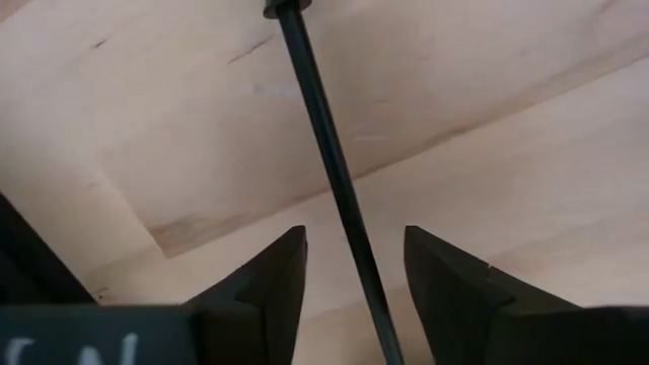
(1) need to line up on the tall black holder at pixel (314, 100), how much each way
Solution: 1.3 cm to the left; 4.7 cm up
